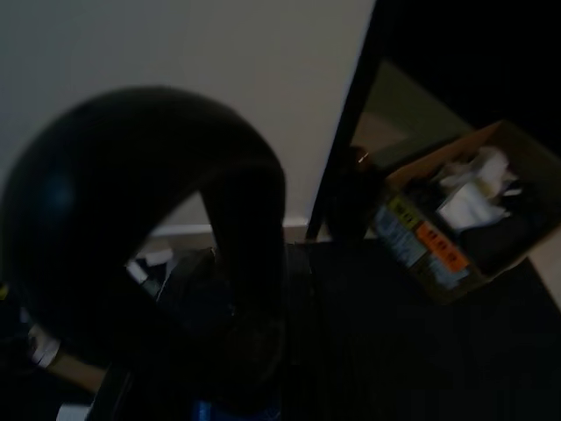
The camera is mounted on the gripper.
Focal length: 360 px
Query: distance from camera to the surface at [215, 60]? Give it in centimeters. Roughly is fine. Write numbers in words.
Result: forty-seven centimetres
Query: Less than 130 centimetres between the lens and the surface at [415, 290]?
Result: yep
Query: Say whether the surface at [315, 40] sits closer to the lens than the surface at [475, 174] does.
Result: yep
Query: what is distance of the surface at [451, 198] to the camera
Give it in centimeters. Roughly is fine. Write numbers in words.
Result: seventy-four centimetres
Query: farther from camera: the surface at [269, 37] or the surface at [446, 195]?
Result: the surface at [446, 195]
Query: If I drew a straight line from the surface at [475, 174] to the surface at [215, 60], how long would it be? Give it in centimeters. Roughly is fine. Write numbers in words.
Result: sixty-five centimetres
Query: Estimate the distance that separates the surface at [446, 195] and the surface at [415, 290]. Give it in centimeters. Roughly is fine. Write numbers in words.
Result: twenty-three centimetres
